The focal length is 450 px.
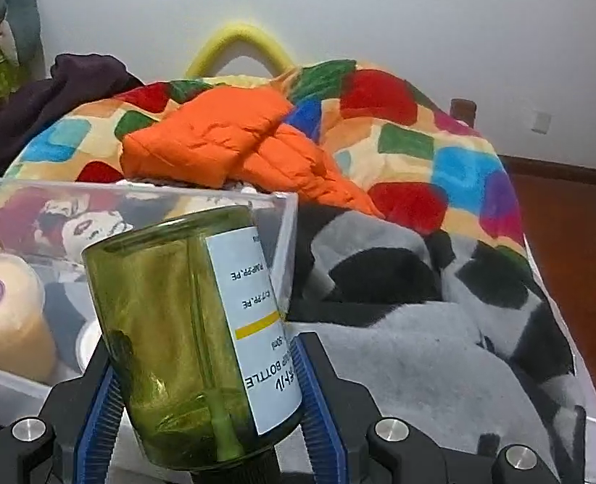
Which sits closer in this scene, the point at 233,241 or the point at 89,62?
the point at 233,241

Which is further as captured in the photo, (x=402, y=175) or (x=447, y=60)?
(x=447, y=60)

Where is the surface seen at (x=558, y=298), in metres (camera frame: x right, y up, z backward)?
(0.847, -0.179, -1.255)

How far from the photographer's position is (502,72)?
163.4cm

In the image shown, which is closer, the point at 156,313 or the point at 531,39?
the point at 156,313

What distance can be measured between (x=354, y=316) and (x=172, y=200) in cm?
14.3

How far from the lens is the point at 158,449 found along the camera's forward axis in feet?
0.28

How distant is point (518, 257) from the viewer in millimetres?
522

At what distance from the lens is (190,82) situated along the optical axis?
39.56 inches

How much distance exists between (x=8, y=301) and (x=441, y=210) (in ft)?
1.78

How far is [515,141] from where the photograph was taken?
1.82 metres

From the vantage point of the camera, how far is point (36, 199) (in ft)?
0.94

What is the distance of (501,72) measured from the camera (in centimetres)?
163.4

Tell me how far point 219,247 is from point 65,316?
24.1 centimetres

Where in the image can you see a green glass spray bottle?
(170, 333)

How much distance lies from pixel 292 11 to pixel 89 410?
172.3 cm

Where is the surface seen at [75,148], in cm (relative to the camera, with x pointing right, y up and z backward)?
(-41.0, 17.7, -75.1)

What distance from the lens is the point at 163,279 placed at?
0.08 meters

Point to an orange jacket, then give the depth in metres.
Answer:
[236,152], 0.470 metres
